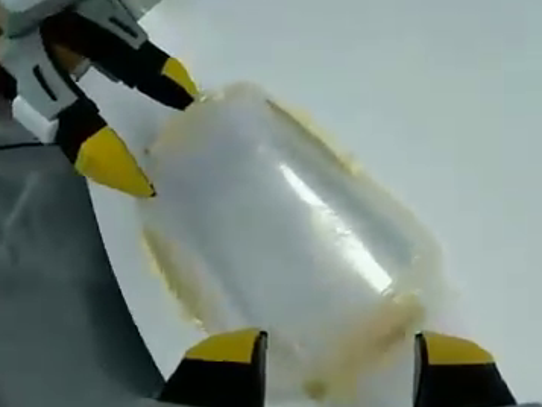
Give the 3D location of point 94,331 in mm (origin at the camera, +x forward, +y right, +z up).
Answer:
(260, -176, -125)

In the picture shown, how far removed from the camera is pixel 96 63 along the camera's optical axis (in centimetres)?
19.2

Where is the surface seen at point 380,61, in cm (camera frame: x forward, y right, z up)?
(25.1, 9.4, 12.6)

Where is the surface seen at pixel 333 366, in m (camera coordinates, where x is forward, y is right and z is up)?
(0.184, 0.035, -0.106)

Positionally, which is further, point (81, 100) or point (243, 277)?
point (243, 277)

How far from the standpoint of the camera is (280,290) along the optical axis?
8.49 inches

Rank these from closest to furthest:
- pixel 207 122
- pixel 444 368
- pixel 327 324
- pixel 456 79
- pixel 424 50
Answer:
pixel 444 368, pixel 327 324, pixel 456 79, pixel 424 50, pixel 207 122

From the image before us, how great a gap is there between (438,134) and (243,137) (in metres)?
0.161

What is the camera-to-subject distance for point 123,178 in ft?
0.532

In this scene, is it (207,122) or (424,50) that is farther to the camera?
(207,122)

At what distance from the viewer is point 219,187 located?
266 mm

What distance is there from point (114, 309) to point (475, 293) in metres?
0.321

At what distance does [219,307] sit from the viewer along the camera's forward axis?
229 millimetres

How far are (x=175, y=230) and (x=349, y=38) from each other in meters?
0.241

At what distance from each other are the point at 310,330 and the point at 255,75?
23.7cm

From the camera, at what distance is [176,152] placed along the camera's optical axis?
0.996 feet

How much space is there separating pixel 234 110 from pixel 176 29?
0.757 ft

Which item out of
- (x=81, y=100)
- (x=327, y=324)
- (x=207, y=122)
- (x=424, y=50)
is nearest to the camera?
(x=81, y=100)

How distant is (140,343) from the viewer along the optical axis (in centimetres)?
27.4

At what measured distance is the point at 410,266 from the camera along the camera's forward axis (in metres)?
0.186

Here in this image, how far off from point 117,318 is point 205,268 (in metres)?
0.134

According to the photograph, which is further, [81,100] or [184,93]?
[184,93]

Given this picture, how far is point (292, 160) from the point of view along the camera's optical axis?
246mm
